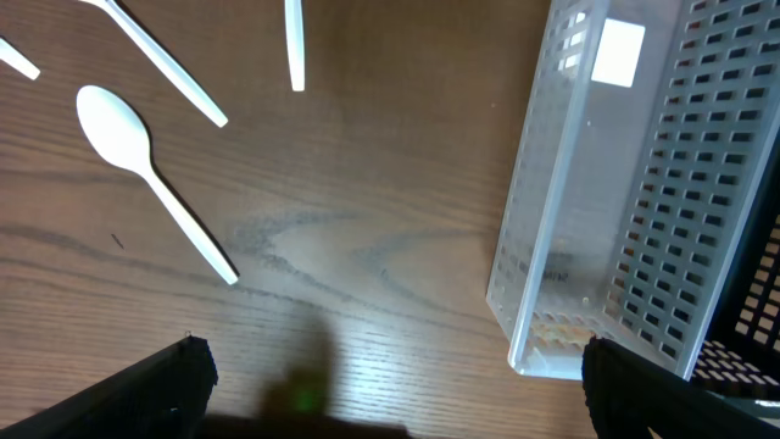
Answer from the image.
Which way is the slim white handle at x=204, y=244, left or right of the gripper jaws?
left

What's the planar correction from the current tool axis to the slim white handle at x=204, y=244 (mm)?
142 millimeters left / 75 millimeters down

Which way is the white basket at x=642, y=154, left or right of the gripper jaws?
right

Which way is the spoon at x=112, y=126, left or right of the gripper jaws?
left

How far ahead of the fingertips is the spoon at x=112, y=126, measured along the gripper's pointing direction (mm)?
approximately 203 millimeters

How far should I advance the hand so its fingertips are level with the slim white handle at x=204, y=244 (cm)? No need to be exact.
approximately 19 centimeters

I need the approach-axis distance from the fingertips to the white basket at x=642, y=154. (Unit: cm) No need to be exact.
approximately 24 centimeters

